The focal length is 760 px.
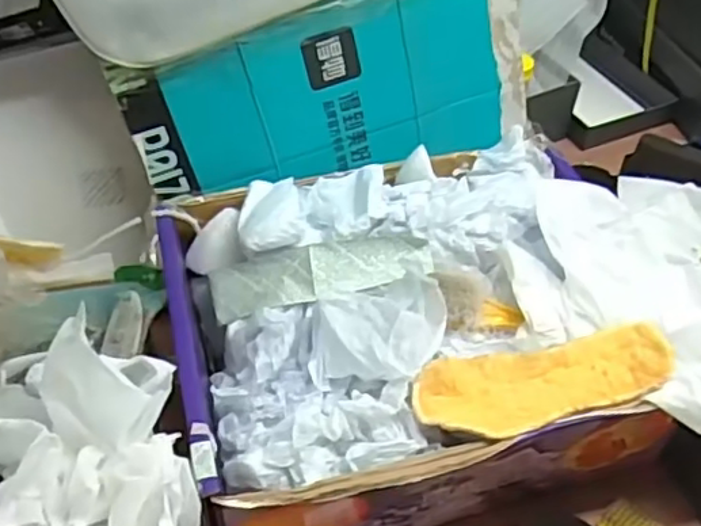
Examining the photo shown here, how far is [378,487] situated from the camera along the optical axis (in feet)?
1.714

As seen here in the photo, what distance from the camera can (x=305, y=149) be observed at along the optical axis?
0.713 m

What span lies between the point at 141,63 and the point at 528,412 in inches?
15.99

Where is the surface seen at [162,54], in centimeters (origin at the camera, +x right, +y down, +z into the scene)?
(-15.1, -16.7, 61.6)

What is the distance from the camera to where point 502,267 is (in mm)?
648

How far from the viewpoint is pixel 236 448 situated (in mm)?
554

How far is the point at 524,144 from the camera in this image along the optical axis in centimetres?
73.8

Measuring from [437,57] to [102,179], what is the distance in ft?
1.116

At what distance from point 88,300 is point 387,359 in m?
0.293

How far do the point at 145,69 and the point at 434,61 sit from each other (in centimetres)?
25.5

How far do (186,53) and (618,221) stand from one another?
0.383 m

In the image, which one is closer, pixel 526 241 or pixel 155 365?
pixel 155 365

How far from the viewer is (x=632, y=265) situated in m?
0.617

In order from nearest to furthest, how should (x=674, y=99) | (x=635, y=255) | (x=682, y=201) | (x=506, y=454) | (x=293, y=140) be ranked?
(x=506, y=454), (x=635, y=255), (x=293, y=140), (x=682, y=201), (x=674, y=99)

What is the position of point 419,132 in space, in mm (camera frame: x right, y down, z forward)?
(67, -127, 737)

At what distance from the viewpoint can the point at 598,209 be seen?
63.7 centimetres

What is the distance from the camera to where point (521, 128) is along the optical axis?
75.2 cm

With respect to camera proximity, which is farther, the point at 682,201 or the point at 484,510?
the point at 682,201

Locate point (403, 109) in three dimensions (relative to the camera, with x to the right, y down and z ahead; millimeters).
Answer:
(50, -145, 714)

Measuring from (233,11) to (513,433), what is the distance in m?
0.391

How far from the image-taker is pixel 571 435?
1.904 feet

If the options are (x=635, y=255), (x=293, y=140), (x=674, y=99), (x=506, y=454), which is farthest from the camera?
(x=674, y=99)
